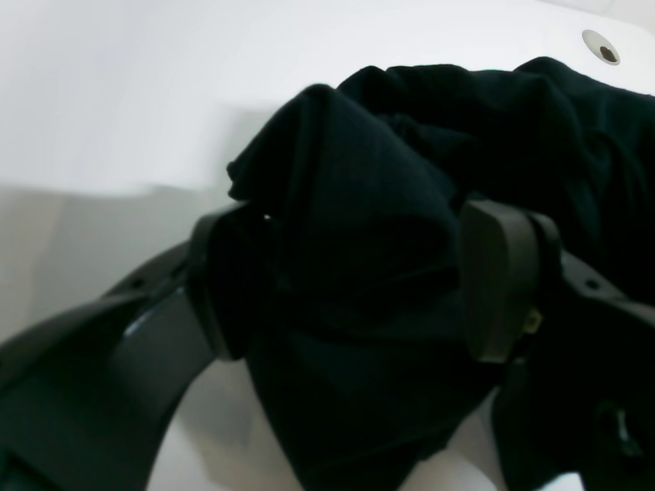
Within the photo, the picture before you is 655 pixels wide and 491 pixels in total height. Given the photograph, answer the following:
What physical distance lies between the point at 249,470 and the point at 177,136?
0.17m

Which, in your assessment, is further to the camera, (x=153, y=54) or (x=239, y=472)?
(x=153, y=54)

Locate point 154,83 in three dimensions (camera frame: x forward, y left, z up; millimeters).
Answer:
(232, 100, 95)

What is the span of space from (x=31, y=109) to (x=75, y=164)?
1.53 inches

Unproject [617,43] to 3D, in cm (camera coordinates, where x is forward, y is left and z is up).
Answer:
(45.1, -38.8, 27.1)

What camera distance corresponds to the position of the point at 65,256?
0.18 meters

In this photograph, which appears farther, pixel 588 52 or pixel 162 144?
pixel 588 52

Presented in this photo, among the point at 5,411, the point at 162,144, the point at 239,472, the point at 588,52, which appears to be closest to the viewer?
the point at 5,411

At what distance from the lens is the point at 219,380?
17.0 cm

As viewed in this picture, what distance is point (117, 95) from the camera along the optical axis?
22.2 cm

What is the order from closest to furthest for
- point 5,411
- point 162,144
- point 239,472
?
1. point 5,411
2. point 239,472
3. point 162,144

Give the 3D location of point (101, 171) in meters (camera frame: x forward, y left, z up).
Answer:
(0.199, 0.111, 0.037)

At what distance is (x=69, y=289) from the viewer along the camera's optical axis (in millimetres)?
172

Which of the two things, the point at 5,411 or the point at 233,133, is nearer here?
the point at 5,411

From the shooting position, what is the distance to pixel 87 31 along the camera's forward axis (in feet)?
0.77

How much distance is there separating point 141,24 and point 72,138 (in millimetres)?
98

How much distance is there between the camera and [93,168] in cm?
19.9

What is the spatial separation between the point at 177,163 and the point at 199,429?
13.5 centimetres

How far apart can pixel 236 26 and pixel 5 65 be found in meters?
0.14

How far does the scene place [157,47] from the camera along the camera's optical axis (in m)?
0.24

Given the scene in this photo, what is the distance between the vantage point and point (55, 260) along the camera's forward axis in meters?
0.18

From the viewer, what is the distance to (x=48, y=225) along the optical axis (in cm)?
18.2

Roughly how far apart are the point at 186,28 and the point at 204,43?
1.6cm
